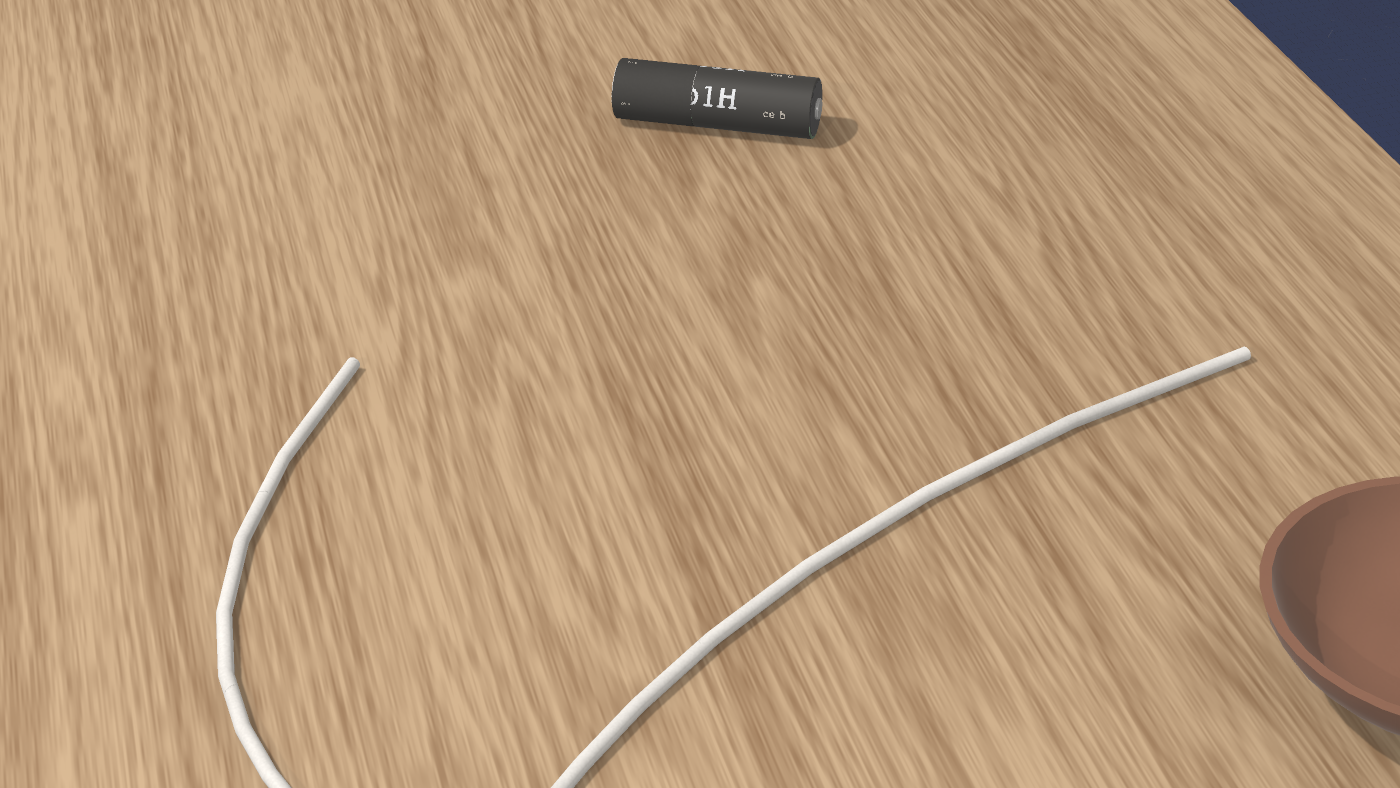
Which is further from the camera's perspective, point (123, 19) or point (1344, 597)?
point (123, 19)

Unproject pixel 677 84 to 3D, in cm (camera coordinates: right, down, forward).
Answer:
(-0.8, -10.6, 79.9)

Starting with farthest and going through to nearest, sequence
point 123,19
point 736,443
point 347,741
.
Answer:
1. point 123,19
2. point 736,443
3. point 347,741

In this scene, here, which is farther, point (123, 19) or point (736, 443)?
point (123, 19)

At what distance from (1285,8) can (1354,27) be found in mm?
90

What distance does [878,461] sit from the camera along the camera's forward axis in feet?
2.154

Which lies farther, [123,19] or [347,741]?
[123,19]

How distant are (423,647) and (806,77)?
11.13 inches

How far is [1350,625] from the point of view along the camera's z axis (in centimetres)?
59.1

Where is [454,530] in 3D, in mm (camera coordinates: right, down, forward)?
(-67, 37, 637)

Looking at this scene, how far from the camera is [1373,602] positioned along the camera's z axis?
59.7cm

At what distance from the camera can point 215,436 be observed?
0.674 meters

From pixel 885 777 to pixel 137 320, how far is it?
0.297 m

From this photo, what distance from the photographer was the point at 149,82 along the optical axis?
2.782ft

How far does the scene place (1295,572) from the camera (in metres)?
0.590

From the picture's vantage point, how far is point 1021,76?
835 mm

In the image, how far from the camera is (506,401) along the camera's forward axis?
68.4 centimetres

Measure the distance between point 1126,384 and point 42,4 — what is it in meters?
0.460

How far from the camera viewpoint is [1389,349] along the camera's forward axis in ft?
2.277

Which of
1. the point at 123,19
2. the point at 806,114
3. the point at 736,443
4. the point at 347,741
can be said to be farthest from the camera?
the point at 123,19

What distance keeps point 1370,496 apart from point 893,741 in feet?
0.470

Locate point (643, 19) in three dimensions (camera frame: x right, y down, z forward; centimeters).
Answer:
(-2.1, -14.0, 87.8)

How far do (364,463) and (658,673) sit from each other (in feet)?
0.402
